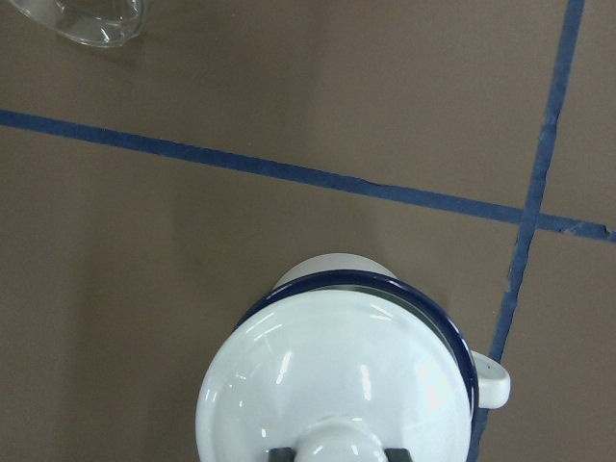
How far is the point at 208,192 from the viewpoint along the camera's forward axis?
0.915 feet

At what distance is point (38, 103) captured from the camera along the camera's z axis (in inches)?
10.89

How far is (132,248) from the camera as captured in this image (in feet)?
0.931

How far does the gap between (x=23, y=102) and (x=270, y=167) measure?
159 millimetres

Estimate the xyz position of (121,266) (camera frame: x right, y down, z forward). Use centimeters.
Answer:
(-11.9, 2.1, 28.5)

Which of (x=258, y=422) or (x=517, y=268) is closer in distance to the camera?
(x=258, y=422)

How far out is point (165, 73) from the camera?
273mm

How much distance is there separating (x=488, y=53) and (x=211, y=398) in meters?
0.242

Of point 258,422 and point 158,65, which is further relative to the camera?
point 158,65

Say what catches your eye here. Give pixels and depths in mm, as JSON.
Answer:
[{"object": "white lid", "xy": [328, 374], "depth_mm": 150}]

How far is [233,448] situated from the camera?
15.5 cm

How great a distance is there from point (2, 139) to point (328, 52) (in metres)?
0.210

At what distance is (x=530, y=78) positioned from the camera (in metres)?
0.266

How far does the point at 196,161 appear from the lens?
0.277 metres

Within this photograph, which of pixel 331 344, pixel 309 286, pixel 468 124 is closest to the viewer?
pixel 331 344

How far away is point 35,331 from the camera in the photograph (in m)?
0.291

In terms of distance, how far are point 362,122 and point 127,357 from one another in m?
0.212

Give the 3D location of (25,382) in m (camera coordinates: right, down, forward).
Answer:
(-0.187, 0.098, 0.294)
